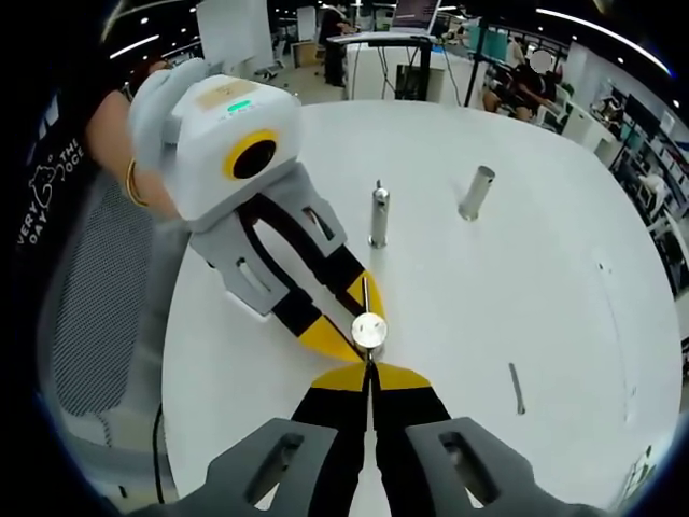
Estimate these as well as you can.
What's the depth to the finished metal pin at x=377, y=214? Tell me briefly. -> Depth: 179 mm.
For this image, determine the depth of point x=253, y=255. Tell me briefly. -> About 116 mm.
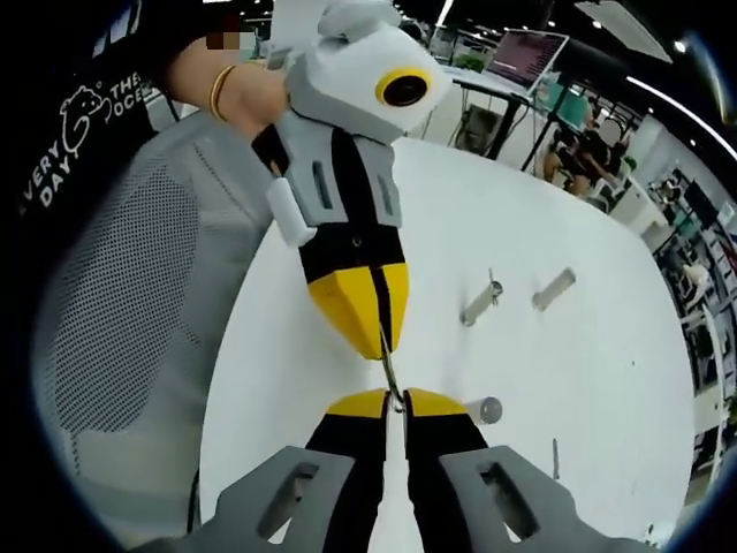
What's the depth to the thin cotter pin at x=390, y=370? Tell me briefly. -> Depth: 117 mm.
For this image, determine the depth of point x=367, y=411. Tell me briefly. -> About 85 mm.
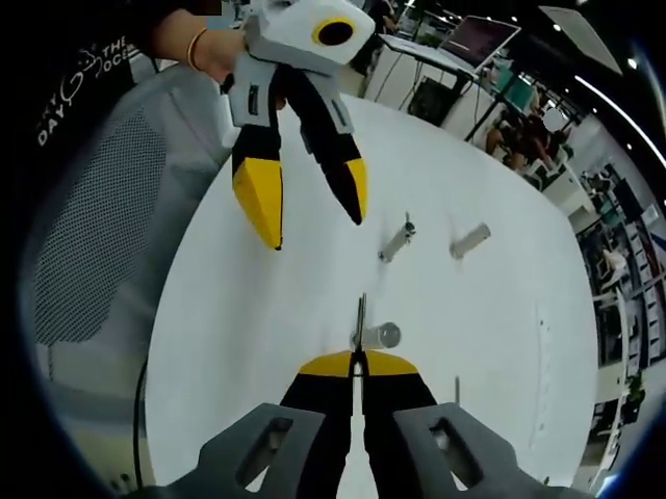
What's the depth to point x=289, y=182? Tell me briefly. -> Depth: 269 mm.
For this image, determine the depth of point x=304, y=183. Tell me briefly. -> About 274 mm.
